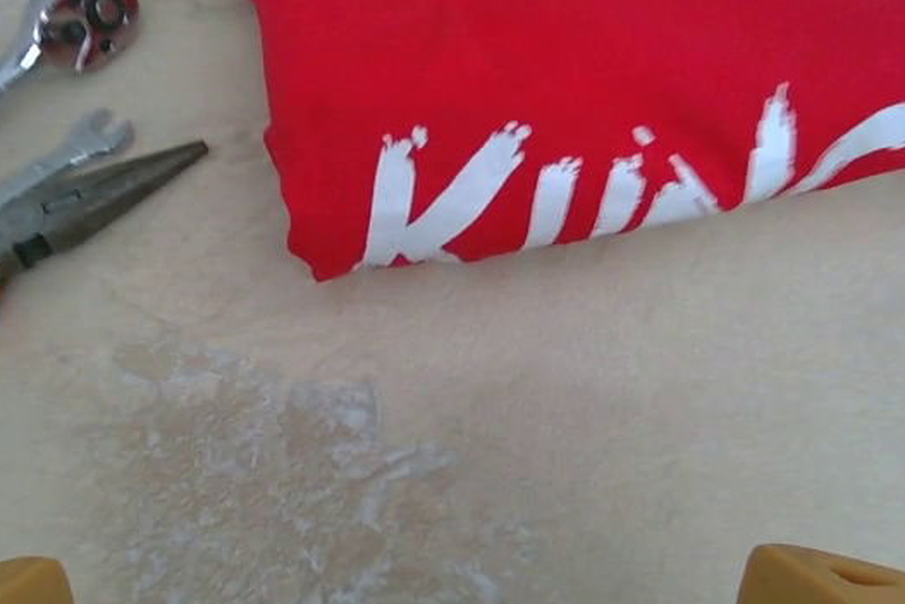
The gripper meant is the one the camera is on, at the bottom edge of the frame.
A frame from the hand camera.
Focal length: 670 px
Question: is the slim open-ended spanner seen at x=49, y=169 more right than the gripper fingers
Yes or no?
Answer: no

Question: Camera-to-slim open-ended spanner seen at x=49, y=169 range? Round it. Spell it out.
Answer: twenty-one centimetres

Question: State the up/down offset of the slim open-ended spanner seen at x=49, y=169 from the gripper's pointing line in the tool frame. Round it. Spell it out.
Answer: up by three centimetres

